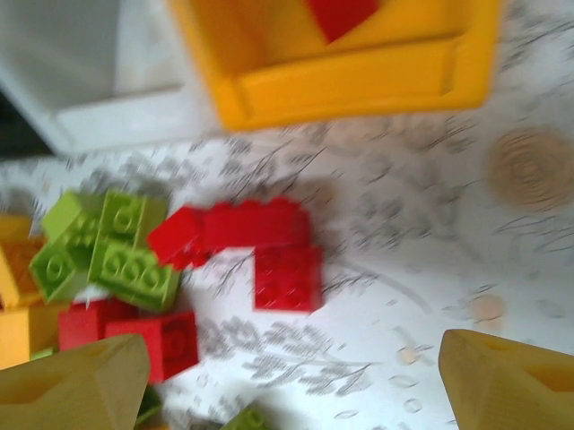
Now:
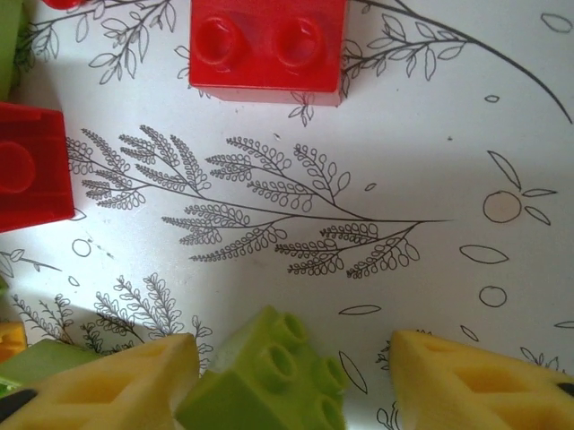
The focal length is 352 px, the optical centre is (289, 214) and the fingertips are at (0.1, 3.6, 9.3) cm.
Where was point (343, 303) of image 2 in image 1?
[335, 412]
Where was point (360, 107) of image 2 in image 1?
[331, 308]
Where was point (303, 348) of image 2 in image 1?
out of view
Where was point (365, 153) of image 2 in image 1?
[337, 330]
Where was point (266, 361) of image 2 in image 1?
out of view
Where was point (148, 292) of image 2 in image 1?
[236, 405]
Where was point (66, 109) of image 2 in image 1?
[196, 310]
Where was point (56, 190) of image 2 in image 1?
[191, 351]
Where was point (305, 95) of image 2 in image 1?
[303, 310]
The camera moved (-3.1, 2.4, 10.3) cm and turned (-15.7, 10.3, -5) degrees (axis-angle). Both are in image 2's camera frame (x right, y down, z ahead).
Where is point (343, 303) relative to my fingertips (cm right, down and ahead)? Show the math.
Same point in image 1: (335, 412)
Lens distortion: small
Without the rotation = (335, 412) rotated by (15.7, -10.3, 5) degrees = (258, 299)
Shift in x = 258 − 343 = -85 px
Pixels from centre = 258 − 289 = -31 px
Depth = (focal length × move right − pixels from centre × move ahead) / shift = (352 × (-3.1) − (-31) × 10.3) / (-85) = (-1091.2 − (-319.3)) / (-85) = -771.9 / (-85) = 9.1 cm
Right of the camera = (x − centre x) × depth / focal length = (343 − 289) × 9.1 / 352 = 1.4 cm
Down from the camera = (y − centre y) × depth / focal length = (303 − 214) × 9.1 / 352 = 2.3 cm
Offset = (right, down, depth) − fingertips = (1.4, 2.3, 9.1) − (0.1, 3.6, 9.3) = (1.3, -1.3, -0.2) cm
Would the fingertips close on that exact spot? maybe
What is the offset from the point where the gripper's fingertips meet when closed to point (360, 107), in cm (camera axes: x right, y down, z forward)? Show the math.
Same point in image 1: (331, 308)
Lens distortion: small
Without the rotation = (331, 308) rotated by (15.7, -10.3, 5) degrees = (263, 210)
Shift in y = 210 − 107 = 103 px
Pixels from centre = 210 − 214 = -4 px
Depth = (focal length × move down − pixels from centre × move ahead) / shift = (352 × 2.4 − (-4) × 10.3) / 103 = (844.8 − (-41.2)) / 103 = 886 / 103 = 8.6 cm
Right of the camera = (x − centre x) × depth / focal length = (360 − 289) × 8.6 / 352 = 1.7 cm
Down from the camera = (y − centre y) × depth / focal length = (107 − 214) × 8.6 / 352 = -2.6 cm
Offset = (right, down, depth) − fingertips = (1.7, -2.6, 8.6) − (0.1, 3.6, 9.3) = (1.6, -6.2, -0.7) cm
Would the fingertips close on that exact spot? no
